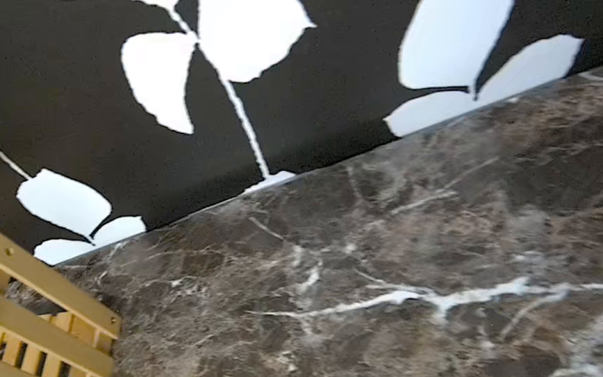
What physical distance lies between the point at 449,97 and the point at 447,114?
0.054 ft

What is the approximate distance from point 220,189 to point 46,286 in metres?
0.18

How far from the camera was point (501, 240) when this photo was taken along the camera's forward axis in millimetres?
356

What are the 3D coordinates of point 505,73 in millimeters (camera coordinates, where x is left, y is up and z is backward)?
(-150, 78, -419)

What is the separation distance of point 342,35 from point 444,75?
94 mm

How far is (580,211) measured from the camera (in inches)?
13.92

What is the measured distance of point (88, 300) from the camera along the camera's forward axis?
0.37 metres

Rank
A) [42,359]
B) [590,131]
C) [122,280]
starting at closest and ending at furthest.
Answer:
[42,359], [590,131], [122,280]

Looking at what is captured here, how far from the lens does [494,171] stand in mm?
387

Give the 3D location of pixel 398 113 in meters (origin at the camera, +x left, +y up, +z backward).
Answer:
(-0.075, 0.054, -0.428)

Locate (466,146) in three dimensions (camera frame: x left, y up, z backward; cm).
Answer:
(-12.2, 2.6, -40.7)

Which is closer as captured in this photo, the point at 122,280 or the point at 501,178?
the point at 501,178

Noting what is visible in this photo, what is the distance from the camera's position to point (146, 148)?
0.40 m

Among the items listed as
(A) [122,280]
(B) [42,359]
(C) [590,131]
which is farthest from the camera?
(A) [122,280]

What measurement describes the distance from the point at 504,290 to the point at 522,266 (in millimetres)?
20

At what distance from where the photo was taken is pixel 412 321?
339mm

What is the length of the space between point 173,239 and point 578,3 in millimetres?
350

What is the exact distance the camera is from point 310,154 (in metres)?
0.44

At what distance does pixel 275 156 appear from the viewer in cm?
43.9

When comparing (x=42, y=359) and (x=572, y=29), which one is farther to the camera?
(x=572, y=29)

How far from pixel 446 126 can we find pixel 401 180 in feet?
0.18

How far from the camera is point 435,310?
0.34m

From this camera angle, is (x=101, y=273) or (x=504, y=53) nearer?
(x=504, y=53)
